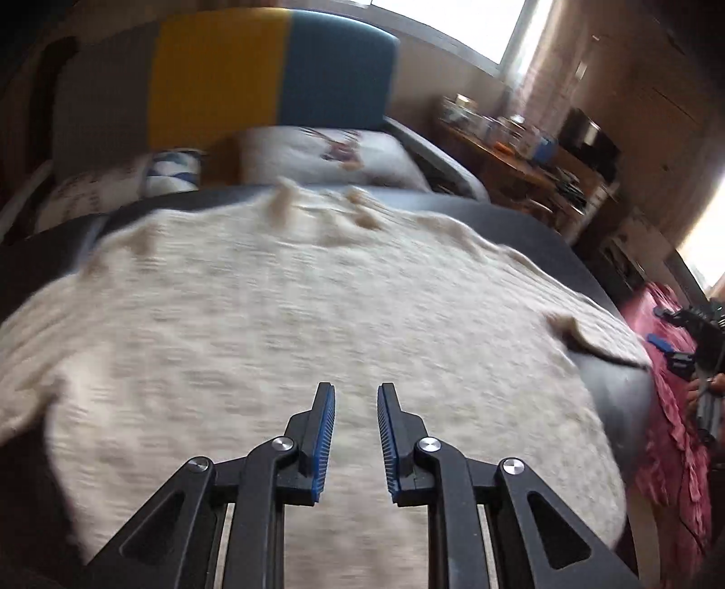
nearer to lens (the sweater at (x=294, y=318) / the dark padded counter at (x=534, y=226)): The sweater.
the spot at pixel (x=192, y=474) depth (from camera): 6.0 centimeters.
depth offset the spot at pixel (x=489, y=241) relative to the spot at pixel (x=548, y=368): 14.7 centimeters.
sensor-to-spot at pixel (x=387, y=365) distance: 18.6 centimeters.
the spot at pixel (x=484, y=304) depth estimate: 26.1 centimeters.
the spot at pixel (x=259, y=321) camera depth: 17.8 centimeters.
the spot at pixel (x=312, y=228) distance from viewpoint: 25.5 centimeters.
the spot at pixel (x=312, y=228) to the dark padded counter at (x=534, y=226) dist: 52.7 centimeters.
